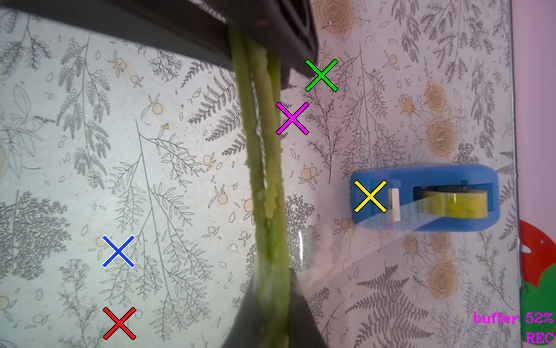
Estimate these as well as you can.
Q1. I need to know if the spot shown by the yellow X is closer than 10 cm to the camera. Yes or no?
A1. no

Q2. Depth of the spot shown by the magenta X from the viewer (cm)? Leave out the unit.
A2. 18.5

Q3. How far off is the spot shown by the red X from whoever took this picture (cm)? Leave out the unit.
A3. 15.6

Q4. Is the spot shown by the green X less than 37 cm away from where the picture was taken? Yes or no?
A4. yes

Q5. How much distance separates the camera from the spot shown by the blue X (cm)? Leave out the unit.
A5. 15.6

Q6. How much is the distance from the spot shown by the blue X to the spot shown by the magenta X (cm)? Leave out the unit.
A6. 18.0

